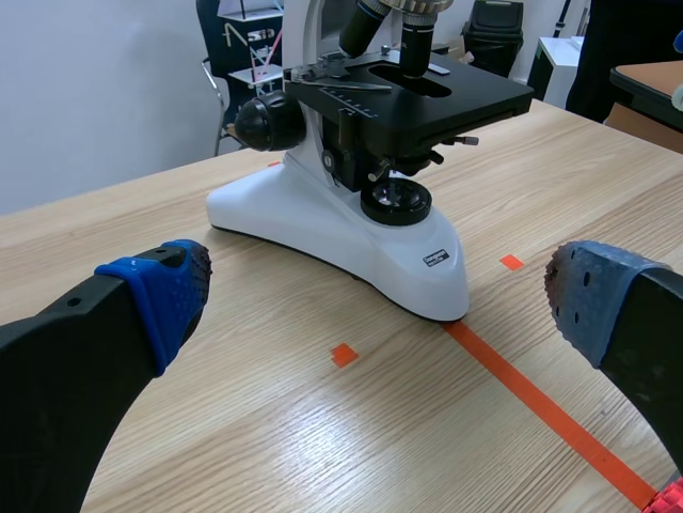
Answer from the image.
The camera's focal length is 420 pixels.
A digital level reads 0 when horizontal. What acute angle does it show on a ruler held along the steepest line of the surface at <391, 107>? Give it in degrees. 2
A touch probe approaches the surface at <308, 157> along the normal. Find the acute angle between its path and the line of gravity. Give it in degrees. 89
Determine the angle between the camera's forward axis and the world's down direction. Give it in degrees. 49
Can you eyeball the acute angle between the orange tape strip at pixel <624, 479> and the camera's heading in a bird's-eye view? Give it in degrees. 34
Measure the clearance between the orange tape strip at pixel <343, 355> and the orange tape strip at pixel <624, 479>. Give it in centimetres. 8.3
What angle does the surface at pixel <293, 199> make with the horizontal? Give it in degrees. 27
